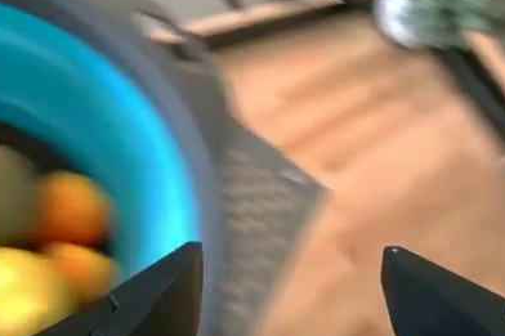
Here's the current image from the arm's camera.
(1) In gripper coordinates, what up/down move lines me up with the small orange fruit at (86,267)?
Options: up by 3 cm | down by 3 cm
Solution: down by 3 cm
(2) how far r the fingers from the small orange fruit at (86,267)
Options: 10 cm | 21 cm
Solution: 10 cm
